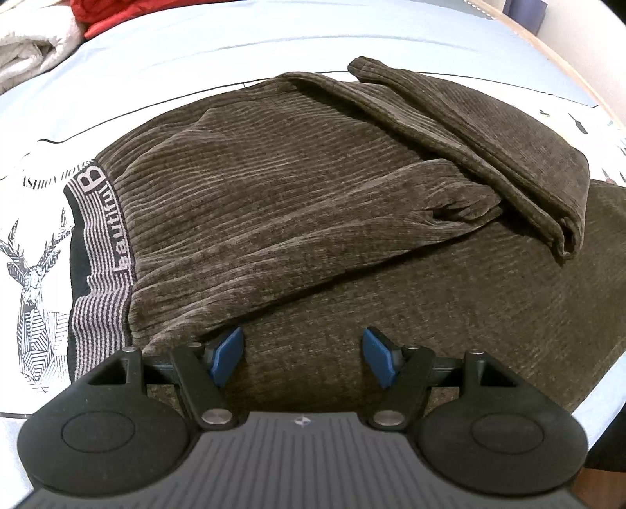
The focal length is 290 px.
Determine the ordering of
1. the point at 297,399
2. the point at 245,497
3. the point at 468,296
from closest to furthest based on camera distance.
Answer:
the point at 245,497
the point at 297,399
the point at 468,296

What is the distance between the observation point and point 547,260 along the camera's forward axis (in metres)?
0.206

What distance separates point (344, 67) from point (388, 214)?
0.890 ft

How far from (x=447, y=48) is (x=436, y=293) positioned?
519 millimetres

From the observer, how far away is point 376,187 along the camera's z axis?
0.186 m

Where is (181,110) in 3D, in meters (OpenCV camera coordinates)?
(-0.124, -0.149, 0.241)

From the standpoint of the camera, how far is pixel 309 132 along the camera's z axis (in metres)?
0.242

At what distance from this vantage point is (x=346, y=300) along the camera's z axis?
0.179m

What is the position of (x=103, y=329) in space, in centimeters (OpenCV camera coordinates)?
(-11.5, 3.8, 13.3)

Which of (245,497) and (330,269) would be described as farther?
(330,269)

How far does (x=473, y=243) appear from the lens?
20.4cm

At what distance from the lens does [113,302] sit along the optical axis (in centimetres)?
13.8

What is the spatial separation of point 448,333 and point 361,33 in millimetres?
488

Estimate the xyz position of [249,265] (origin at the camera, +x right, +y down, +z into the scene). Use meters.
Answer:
(-0.031, 0.002, 0.156)

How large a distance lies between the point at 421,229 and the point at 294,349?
4.32 inches

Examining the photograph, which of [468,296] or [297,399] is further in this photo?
[468,296]

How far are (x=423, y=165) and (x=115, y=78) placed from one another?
451mm

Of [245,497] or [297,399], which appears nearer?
[245,497]

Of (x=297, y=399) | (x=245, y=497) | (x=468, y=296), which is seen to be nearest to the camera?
(x=245, y=497)

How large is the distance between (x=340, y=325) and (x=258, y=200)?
0.103 meters

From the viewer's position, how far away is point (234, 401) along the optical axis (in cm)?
15.1

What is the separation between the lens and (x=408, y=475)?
4.2cm

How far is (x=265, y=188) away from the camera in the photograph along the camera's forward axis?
0.678 feet
